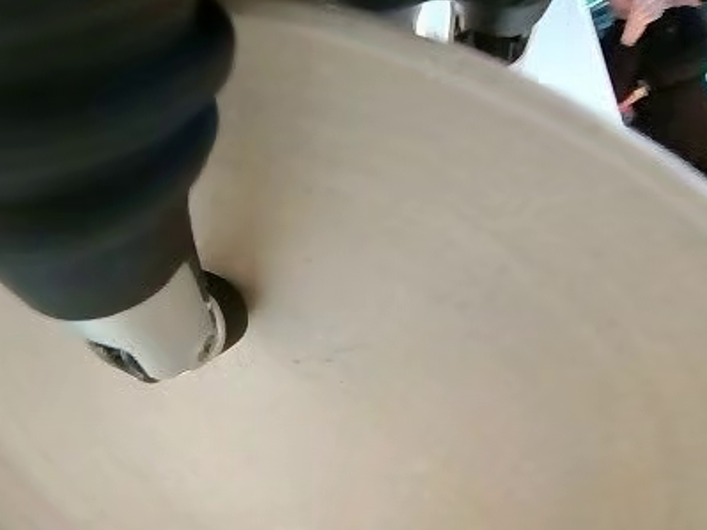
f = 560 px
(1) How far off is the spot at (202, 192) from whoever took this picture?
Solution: Around 10.1 cm.
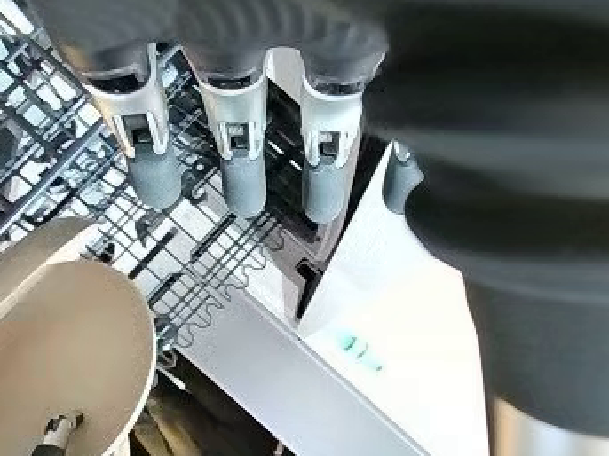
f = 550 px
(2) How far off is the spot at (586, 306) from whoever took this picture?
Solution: Around 7.2 cm.
